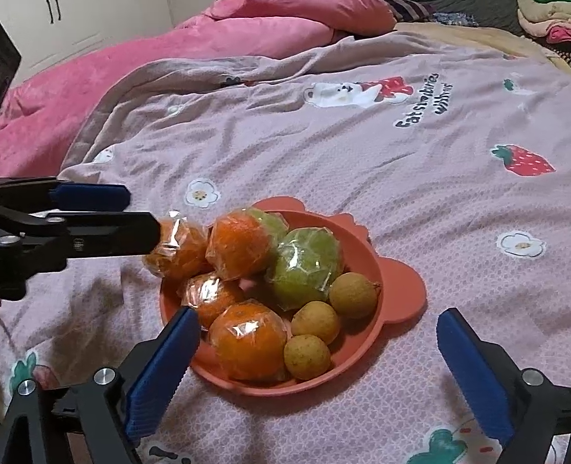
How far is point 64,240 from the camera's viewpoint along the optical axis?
0.337 feet

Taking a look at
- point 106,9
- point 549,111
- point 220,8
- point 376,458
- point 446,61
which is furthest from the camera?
point 106,9

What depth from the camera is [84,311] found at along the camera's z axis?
207 millimetres

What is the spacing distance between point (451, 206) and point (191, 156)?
265 millimetres

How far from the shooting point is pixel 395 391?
12.6cm

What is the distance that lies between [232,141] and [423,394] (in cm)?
31.1

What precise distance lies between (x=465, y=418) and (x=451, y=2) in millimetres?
1978

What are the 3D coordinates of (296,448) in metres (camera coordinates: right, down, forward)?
(0.003, 0.101, 0.121)

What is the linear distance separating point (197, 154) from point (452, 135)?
28.1 centimetres

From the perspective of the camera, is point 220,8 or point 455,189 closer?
point 455,189

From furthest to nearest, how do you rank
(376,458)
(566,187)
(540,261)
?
1. (566,187)
2. (540,261)
3. (376,458)

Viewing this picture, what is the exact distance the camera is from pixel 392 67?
1.655 ft

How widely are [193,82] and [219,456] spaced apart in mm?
497

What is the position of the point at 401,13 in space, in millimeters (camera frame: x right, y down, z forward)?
(549, -1092, 1206)

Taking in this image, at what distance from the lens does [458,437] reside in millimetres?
101

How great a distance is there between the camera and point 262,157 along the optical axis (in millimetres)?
303

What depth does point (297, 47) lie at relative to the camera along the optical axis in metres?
0.658

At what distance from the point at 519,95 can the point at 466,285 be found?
1.414ft

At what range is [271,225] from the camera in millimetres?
212

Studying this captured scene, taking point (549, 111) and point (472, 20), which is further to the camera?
point (472, 20)

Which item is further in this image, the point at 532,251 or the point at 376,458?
the point at 532,251

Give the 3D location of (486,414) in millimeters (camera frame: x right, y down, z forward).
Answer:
(54, 52, 63)

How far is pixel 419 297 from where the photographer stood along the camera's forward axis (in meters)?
0.154
